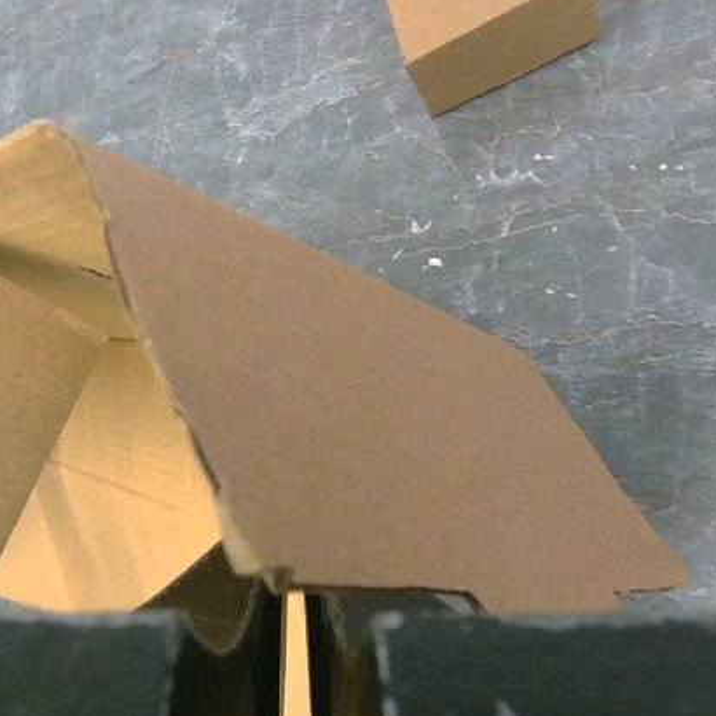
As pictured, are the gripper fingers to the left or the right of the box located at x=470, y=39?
left
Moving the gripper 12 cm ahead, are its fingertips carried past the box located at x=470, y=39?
nope
